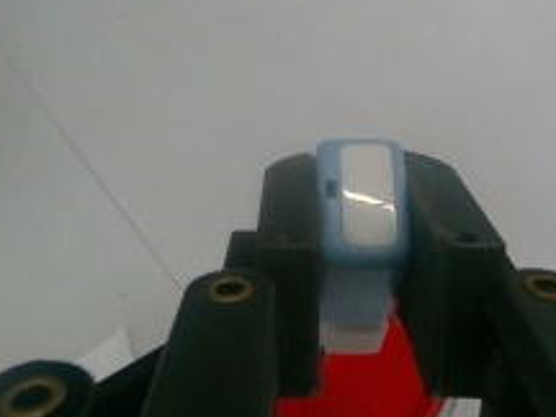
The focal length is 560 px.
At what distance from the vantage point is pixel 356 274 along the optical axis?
0.291ft

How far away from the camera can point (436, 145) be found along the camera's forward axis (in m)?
0.245

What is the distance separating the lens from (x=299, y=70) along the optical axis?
0.940ft

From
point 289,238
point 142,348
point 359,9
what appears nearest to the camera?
point 289,238

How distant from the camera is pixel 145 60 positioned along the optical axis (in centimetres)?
30.4

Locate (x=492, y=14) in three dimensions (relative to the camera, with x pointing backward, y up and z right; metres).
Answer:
(-0.302, 0.109, 0.121)

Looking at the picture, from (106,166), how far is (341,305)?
0.187m

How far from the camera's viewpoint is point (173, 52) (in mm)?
306

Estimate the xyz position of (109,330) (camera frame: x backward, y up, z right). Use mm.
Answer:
(-206, -43, -60)

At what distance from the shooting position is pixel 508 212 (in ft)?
0.717

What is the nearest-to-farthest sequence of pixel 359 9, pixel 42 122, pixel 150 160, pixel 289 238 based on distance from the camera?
pixel 289 238 < pixel 150 160 < pixel 42 122 < pixel 359 9

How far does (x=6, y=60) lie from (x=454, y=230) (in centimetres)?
31.0

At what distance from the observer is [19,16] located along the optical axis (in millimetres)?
343

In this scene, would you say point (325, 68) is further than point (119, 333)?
Yes

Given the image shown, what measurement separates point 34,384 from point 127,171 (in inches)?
7.85

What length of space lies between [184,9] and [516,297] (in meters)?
0.306

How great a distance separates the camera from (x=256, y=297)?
0.228 ft

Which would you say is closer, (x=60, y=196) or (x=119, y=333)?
(x=119, y=333)

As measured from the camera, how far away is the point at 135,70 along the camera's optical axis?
0.299 meters

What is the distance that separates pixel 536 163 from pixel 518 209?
2.8 cm

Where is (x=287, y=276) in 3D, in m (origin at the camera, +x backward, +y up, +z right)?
(-0.076, -0.009, 0.001)

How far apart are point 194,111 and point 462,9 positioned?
0.535 ft

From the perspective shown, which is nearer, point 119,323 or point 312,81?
point 119,323
